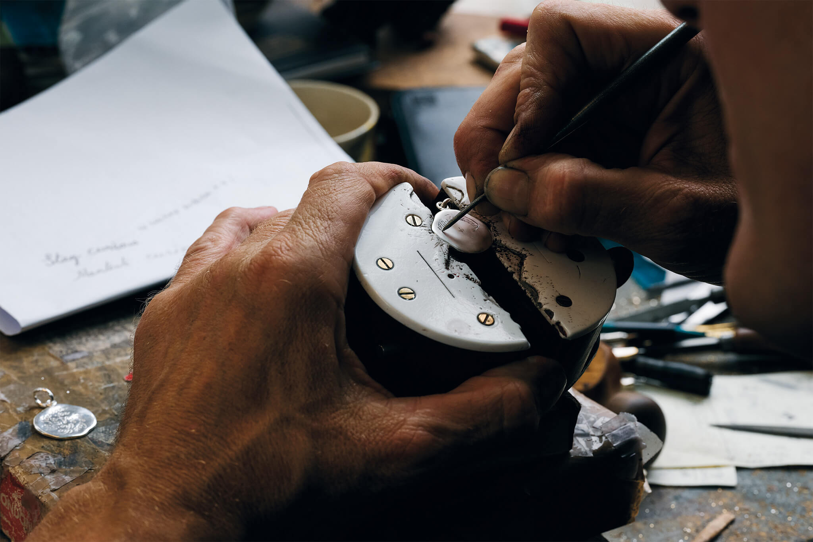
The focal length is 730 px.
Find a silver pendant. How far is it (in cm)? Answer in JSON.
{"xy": [62, 418], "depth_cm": 27.2}
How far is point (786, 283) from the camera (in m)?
0.167
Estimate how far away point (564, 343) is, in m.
0.227
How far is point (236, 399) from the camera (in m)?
0.214
